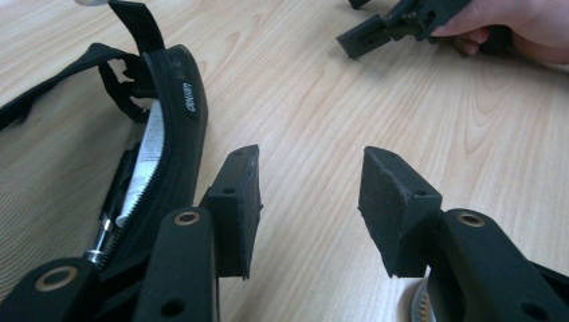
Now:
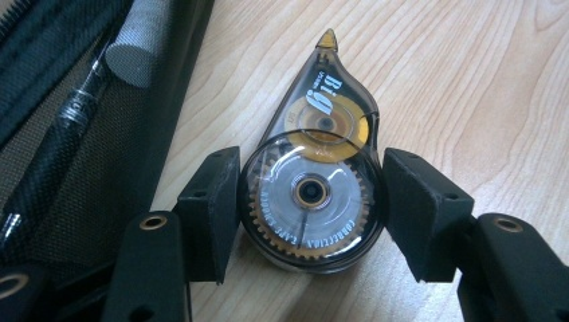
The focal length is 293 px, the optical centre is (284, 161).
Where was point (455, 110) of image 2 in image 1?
hidden
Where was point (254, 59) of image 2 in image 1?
hidden
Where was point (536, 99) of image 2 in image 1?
hidden
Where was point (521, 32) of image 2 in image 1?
[454, 155]
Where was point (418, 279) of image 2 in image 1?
on the gripper
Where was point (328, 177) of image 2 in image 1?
out of view
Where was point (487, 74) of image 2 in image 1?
hidden
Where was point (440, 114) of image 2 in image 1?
hidden
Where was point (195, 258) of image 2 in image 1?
on the gripper
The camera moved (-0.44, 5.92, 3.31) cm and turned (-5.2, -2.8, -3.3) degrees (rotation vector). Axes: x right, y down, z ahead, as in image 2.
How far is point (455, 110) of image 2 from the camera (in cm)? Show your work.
In image 1: hidden, so can't triangulate
Estimated depth ≈ 14.3 cm
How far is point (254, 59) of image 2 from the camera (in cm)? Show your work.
In image 1: hidden, so can't triangulate
Estimated depth ≈ 15.6 cm
